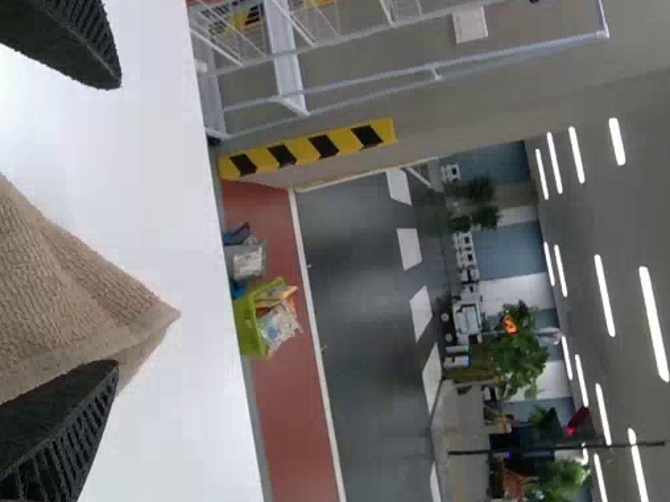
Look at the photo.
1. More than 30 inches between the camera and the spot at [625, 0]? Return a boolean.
True
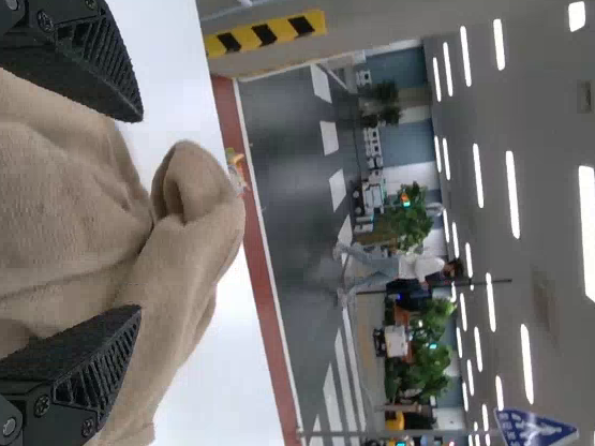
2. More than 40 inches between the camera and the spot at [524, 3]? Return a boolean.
True
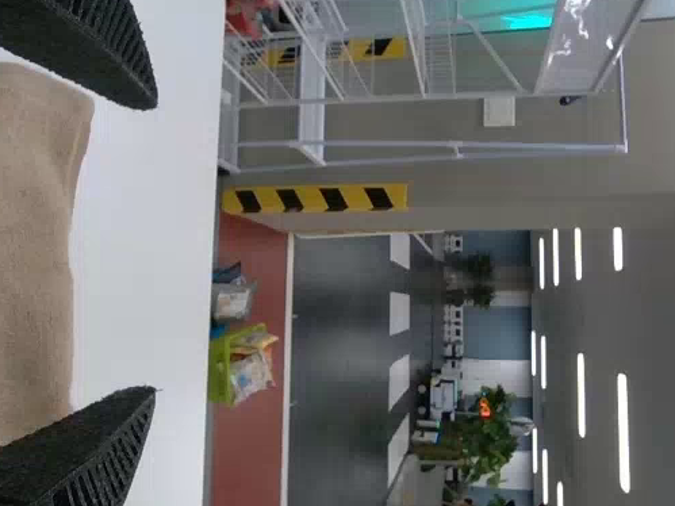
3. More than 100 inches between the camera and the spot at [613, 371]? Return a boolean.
True
